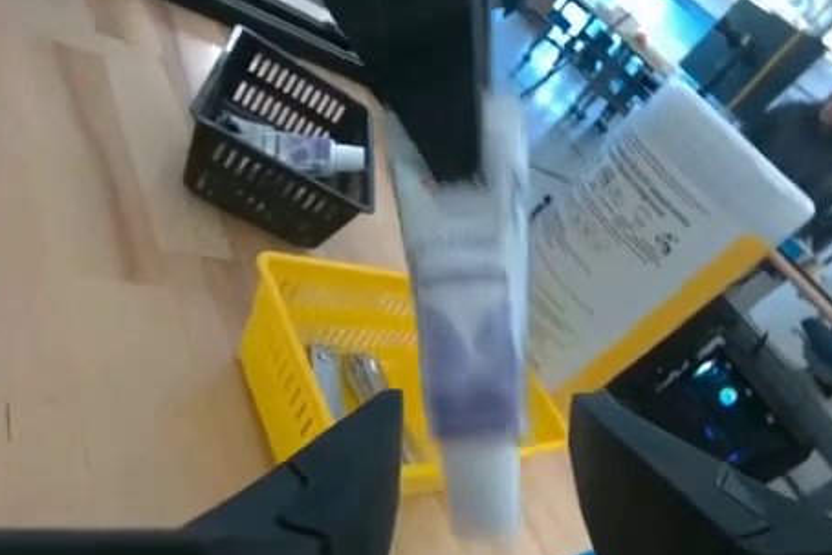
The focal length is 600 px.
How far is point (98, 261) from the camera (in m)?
0.273
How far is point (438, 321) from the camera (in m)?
0.131
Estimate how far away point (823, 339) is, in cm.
252.7
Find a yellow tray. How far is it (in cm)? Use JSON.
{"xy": [330, 304], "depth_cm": 30.1}
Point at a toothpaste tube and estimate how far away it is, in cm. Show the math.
Pixel: (466, 218)
Opposite edges: (418, 327), (526, 312)
Size in the image = √((526 - 418)² + (327 - 312)²) = 109 px
True size ≈ 2.4 cm
Depth = focal length · true size / size in the image = 600 · 2.4 / 109 = 13.2 cm
